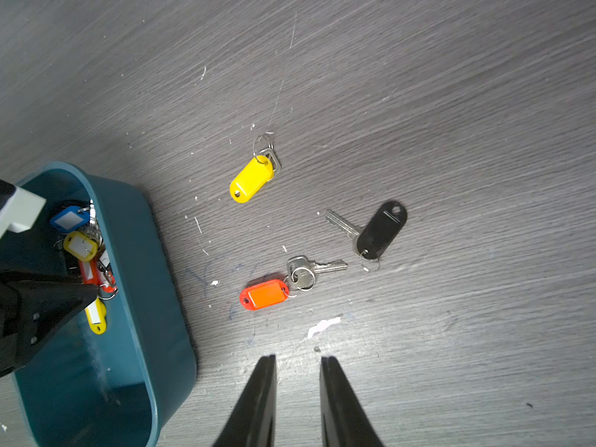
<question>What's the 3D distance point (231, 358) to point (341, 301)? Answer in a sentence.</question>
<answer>The vector from point (231, 358) to point (341, 301) has a length of 0.128 m.</answer>
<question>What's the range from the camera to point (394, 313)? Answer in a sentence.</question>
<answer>By my estimate, point (394, 313) is 0.202 m from the camera.</answer>
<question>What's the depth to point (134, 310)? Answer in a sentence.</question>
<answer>Looking through the camera, point (134, 310) is about 0.206 m away.</answer>
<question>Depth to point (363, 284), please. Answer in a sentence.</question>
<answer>Point (363, 284) has a depth from the camera of 0.209 m.</answer>
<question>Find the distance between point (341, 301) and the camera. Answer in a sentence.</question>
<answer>The depth of point (341, 301) is 0.216 m.</answer>
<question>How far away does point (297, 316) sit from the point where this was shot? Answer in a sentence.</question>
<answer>Point (297, 316) lies at roughly 0.230 m from the camera.</answer>
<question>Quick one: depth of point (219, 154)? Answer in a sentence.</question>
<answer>In camera coordinates, point (219, 154) has a depth of 0.248 m.</answer>
